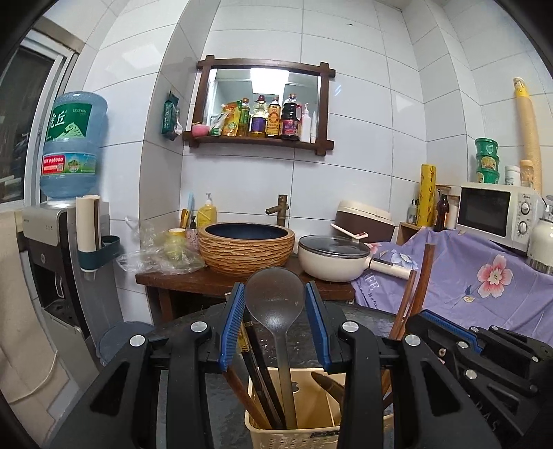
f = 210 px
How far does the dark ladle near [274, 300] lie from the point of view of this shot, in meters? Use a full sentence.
The depth of the dark ladle near [274, 300] is 0.123 meters.
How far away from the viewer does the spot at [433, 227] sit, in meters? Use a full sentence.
From the viewpoint of this photo, the spot at [433, 227] is 0.881 meters away.
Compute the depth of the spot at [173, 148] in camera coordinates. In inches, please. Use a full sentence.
Along the camera's viewing axis, the spot at [173, 148] is 34.5 inches out.
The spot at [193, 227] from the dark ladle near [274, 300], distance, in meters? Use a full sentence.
Between the spot at [193, 227] and the dark ladle near [274, 300], the distance is 0.940 meters.
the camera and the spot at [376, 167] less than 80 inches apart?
yes
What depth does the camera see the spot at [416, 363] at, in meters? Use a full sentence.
The z-distance from the camera to the spot at [416, 363] is 0.051 meters.
